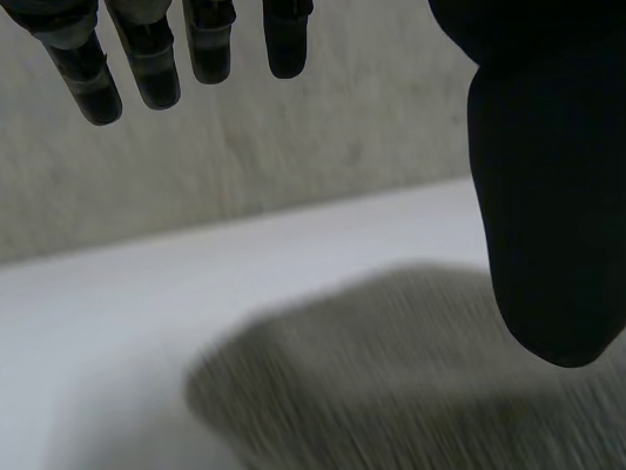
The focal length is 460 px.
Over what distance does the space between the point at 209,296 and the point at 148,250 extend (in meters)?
0.196

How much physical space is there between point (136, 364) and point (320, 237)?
290 mm

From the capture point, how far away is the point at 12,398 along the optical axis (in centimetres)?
27.8

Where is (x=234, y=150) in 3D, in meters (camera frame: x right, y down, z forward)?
(-0.110, -0.117, 0.647)

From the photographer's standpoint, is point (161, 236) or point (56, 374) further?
point (161, 236)

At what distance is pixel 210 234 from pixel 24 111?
0.259 meters

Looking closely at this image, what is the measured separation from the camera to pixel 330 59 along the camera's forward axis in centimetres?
67.6

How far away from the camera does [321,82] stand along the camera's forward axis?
2.226 feet

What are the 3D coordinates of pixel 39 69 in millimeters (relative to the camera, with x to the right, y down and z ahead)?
(-317, -191, 530)

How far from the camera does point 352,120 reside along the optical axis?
2.340ft

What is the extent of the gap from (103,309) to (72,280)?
11.1 cm

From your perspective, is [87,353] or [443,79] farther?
[443,79]

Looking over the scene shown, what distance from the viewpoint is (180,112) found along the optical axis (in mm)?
606

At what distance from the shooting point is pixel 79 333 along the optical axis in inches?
14.11

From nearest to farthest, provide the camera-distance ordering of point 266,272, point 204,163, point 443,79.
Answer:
point 266,272 < point 204,163 < point 443,79

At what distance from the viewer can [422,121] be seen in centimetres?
76.7

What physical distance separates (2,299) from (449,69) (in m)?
0.703

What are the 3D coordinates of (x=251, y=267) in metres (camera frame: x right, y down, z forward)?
(-0.063, 0.033, 0.470)

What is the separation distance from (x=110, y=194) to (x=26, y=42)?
0.191m

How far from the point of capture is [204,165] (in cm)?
63.4

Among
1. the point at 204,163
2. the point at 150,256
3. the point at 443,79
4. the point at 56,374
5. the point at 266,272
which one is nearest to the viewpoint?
the point at 56,374

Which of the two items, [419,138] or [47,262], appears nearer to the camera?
[47,262]

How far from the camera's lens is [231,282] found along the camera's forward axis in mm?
435
